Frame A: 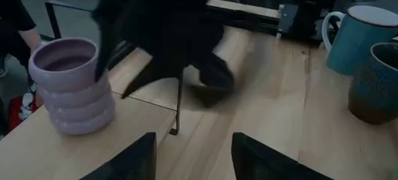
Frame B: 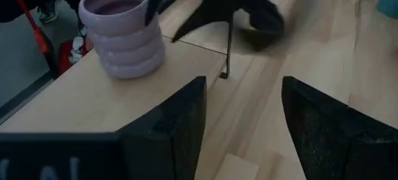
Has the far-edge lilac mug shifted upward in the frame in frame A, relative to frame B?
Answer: no
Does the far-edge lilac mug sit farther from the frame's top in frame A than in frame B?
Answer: yes
